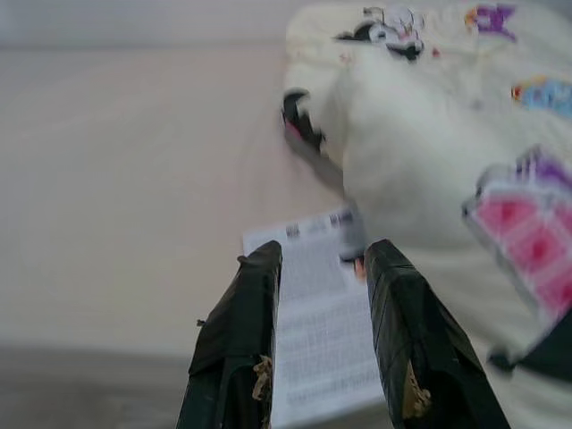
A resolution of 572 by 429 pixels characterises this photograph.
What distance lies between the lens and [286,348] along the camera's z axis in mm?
325

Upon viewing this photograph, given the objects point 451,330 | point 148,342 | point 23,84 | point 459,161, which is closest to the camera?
point 451,330

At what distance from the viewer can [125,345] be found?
0.36m

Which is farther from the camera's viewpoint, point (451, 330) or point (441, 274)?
point (441, 274)

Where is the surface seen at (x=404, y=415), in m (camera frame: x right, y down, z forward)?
(0.022, 0.039, 0.069)

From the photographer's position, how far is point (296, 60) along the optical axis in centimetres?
72.9

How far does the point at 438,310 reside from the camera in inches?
2.86

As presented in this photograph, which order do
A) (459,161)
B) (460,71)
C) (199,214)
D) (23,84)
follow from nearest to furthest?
(459,161), (199,214), (460,71), (23,84)

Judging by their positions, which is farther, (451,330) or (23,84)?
(23,84)

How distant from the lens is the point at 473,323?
0.23 m

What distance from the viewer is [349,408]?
0.938 ft

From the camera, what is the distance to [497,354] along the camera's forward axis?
9.12 inches

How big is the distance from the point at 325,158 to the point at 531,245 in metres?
0.32

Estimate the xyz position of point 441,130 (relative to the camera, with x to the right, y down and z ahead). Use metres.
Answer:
(0.111, -0.059, 0.260)

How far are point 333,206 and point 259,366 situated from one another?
39.3 cm

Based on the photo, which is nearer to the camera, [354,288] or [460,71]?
[354,288]

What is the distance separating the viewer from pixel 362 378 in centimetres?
29.9

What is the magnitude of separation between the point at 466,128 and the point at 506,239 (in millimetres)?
82

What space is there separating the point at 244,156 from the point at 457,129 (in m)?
0.34

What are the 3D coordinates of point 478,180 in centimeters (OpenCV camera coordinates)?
(12.9, -2.1, 24.2)

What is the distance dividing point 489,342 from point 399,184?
119 mm

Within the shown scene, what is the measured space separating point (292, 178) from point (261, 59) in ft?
1.57

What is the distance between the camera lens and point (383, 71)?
288mm
